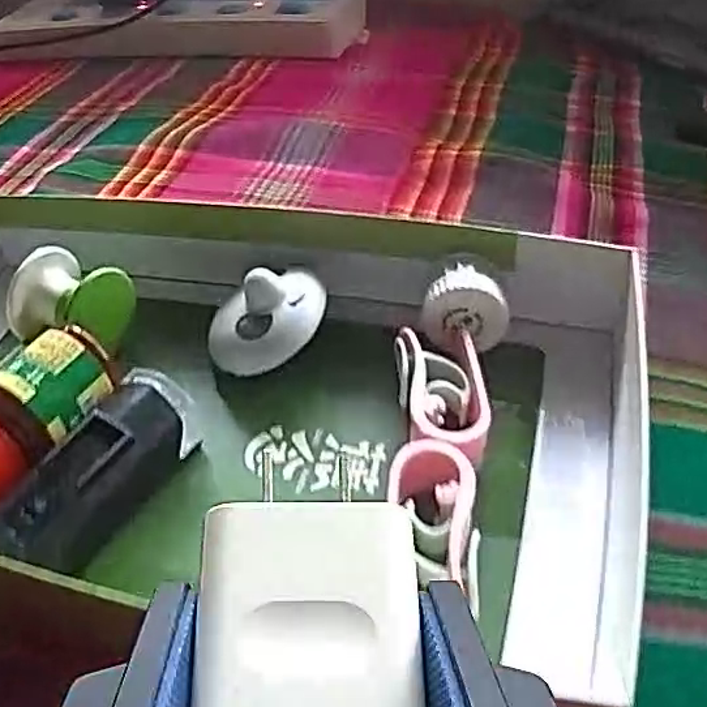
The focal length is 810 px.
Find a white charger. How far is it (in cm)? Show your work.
Location: (305, 639)
Endpoints: (198, 644), (419, 641)
Apparent size = √((419 - 198)² + (644 - 641)²) = 221 px
Physical size ≈ 3.0 cm
Distance = focal length × physical size / apparent size = 810 × 3.0 / 221 = 11.0 cm
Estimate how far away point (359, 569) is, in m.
0.113
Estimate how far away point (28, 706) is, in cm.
18.3
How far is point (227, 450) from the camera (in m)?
0.233
